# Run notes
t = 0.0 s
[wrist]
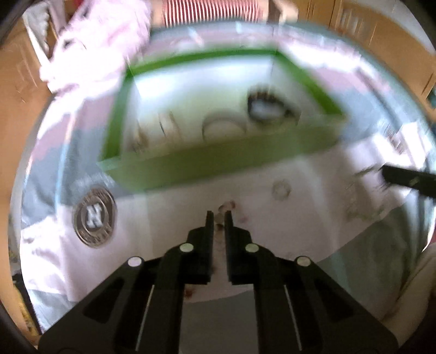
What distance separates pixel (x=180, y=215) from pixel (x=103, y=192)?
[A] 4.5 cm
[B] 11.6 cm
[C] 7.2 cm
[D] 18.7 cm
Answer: [B]
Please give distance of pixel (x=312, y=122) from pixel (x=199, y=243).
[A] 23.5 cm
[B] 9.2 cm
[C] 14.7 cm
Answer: [C]
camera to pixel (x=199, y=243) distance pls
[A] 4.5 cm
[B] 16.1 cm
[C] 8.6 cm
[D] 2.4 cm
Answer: [C]
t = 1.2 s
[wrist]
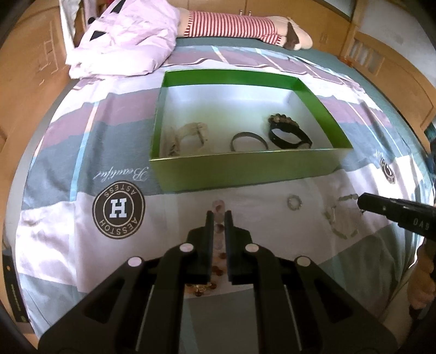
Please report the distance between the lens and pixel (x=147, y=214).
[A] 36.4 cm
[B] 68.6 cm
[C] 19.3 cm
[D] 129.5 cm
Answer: [C]
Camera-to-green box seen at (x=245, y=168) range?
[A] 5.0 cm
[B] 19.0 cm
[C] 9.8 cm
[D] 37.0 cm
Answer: [B]
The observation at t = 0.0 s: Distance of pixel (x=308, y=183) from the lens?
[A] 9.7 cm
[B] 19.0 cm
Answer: [B]
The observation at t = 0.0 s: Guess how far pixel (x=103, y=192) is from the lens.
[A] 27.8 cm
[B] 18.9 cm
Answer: [B]
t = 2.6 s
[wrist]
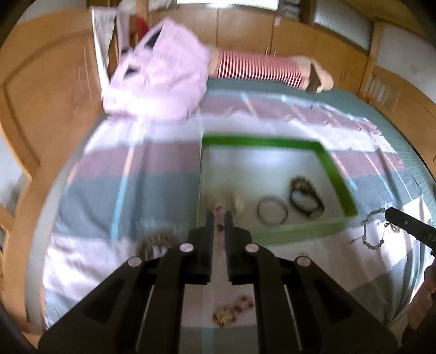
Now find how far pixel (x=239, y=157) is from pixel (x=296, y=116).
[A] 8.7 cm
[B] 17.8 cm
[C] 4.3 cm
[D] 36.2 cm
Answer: [D]
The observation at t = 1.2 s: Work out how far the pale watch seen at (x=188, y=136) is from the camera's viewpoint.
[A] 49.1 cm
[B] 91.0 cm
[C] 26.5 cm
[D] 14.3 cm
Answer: [C]
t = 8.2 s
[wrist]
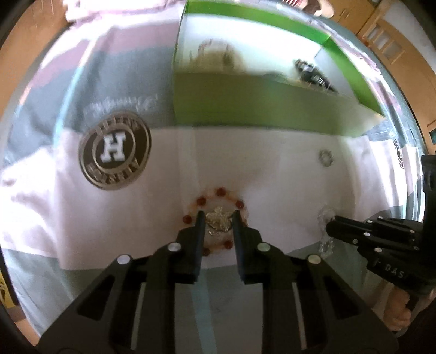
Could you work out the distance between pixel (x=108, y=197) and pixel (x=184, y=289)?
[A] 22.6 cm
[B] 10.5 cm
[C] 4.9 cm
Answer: [B]
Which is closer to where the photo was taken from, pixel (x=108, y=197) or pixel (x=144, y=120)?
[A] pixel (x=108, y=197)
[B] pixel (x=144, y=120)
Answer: [A]
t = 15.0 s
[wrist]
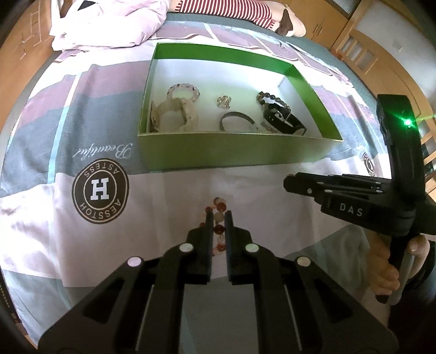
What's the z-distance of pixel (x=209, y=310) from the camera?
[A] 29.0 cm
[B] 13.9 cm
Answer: [B]
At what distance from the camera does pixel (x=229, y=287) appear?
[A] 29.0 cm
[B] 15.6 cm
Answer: [B]
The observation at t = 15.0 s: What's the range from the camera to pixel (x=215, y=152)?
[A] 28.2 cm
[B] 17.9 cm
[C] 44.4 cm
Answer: [B]
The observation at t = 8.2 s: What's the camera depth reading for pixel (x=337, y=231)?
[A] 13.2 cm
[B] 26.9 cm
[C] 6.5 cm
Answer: [A]
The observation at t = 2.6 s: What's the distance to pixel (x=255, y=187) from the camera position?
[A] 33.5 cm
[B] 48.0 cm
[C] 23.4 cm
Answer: [A]
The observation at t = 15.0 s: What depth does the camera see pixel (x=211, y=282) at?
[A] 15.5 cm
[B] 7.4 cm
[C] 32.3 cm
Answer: [A]
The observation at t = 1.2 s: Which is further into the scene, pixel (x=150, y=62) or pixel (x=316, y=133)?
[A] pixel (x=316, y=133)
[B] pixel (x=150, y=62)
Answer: [B]
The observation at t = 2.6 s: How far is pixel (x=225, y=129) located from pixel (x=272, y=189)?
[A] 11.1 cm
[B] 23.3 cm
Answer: [B]
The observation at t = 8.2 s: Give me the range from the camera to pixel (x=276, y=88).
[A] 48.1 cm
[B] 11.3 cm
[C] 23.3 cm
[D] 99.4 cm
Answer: [B]
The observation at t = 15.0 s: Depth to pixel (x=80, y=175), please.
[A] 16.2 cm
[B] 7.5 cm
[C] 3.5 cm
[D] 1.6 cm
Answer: [A]
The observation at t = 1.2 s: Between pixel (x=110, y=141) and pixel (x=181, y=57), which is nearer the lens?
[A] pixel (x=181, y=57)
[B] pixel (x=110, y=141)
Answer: [B]
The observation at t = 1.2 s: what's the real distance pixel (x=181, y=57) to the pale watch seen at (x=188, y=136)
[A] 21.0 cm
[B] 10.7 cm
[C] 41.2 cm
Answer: [C]
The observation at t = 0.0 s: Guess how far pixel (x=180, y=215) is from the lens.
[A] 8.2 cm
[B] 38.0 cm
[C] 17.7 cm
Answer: [C]
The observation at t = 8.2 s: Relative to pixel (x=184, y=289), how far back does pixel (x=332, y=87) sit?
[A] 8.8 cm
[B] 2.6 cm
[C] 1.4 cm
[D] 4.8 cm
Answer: [A]
